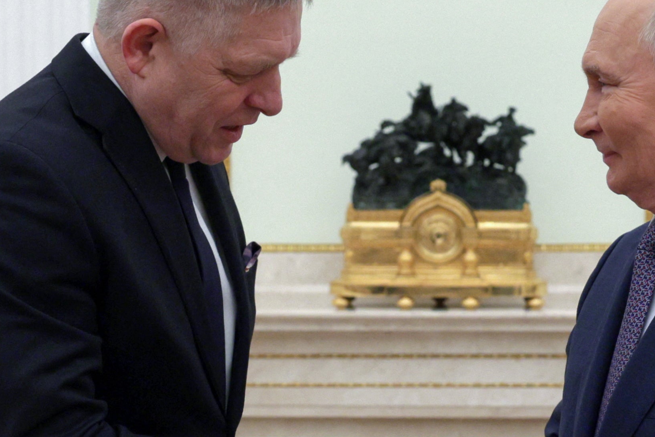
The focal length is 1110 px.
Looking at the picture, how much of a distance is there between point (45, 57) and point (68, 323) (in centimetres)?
333

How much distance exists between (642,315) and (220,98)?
71 centimetres

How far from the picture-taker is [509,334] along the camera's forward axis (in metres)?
4.25

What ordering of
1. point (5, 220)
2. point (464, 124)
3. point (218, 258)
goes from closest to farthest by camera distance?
1. point (5, 220)
2. point (218, 258)
3. point (464, 124)

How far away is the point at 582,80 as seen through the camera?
180 inches

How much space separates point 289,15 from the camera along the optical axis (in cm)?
170

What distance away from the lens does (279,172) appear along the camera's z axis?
15.4 feet

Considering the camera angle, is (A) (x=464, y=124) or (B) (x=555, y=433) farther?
(A) (x=464, y=124)

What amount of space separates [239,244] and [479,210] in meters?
2.48

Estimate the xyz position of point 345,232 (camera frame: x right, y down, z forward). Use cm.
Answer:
(7, 6, 432)

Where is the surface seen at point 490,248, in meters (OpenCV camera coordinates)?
(0.64, 0.12, 4.28)

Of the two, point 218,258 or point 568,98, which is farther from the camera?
point 568,98

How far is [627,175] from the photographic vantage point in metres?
1.58

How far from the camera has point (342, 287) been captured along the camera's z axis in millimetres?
4288

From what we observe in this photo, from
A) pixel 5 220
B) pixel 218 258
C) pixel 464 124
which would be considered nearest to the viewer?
pixel 5 220

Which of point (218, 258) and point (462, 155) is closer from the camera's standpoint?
point (218, 258)

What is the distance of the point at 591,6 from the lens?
4.57m

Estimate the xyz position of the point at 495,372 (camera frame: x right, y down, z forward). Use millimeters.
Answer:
(656, 604, 4283)

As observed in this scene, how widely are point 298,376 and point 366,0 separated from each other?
5.22ft

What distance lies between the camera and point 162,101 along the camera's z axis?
169 centimetres

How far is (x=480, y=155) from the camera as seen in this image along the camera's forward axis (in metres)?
4.32

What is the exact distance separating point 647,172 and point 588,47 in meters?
0.20

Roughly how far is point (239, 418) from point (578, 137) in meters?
3.24
